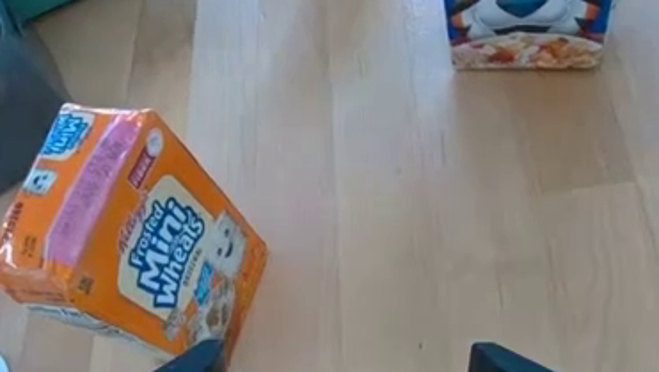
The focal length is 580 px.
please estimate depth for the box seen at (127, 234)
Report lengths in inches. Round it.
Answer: 8 in or so.
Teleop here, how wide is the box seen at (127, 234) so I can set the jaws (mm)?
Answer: Around 78 mm, I'd say.
